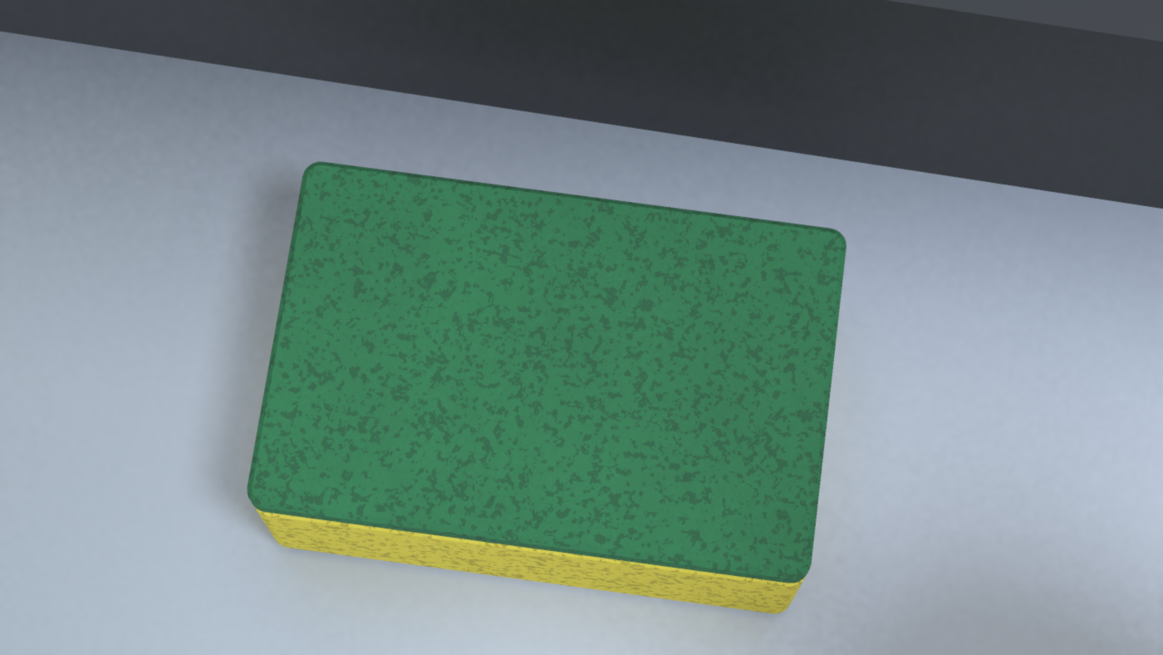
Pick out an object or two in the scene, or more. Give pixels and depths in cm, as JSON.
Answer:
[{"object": "sponge", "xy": [550, 387], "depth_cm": 40.0}]

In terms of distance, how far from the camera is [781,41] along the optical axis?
40.5 centimetres

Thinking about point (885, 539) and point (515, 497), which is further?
point (885, 539)

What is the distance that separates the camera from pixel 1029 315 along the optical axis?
1.462 feet

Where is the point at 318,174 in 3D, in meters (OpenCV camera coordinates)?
(-0.046, -0.027, 0.411)

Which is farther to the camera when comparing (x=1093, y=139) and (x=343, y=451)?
(x=1093, y=139)

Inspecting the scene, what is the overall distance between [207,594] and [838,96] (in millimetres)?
145

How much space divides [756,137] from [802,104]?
0.021m

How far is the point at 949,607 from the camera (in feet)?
1.412

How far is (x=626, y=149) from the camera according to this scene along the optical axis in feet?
1.490

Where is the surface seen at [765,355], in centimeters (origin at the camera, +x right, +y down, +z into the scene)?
(3.1, 0.5, 40.2)

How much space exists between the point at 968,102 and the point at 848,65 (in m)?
0.024

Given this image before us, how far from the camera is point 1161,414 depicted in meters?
0.440

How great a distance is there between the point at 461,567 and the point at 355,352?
4.8cm

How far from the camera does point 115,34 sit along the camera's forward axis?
452mm

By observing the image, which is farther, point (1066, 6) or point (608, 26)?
point (608, 26)

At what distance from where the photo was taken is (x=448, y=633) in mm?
429

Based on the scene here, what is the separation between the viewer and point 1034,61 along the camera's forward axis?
395 mm
